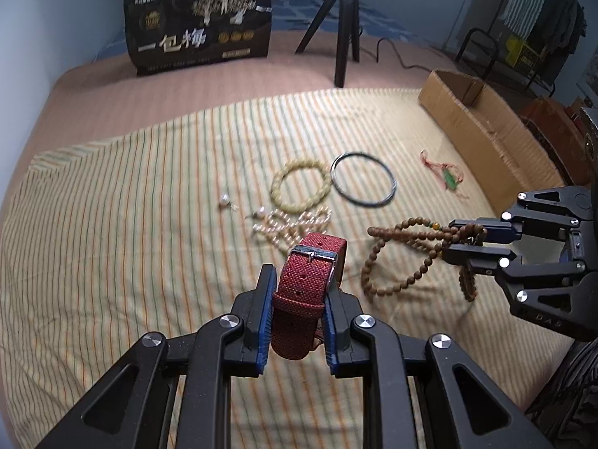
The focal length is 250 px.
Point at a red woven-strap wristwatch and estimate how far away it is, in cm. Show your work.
Pixel: (309, 278)
Edges: (277, 288), (324, 301)
Apparent span = sqrt((324 - 277)^2 + (301 - 288)^2) = 49 px
Actual span: about 2.0 cm
Depth = focal length * actual span / apparent span = 250 * 2.0 / 49 = 10.2 cm
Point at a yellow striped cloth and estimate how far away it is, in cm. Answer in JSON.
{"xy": [129, 216], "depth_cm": 19.9}
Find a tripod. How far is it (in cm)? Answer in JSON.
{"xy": [346, 31], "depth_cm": 30.4}
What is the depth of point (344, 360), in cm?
6.7
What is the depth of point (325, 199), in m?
0.234
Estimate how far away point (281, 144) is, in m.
0.264
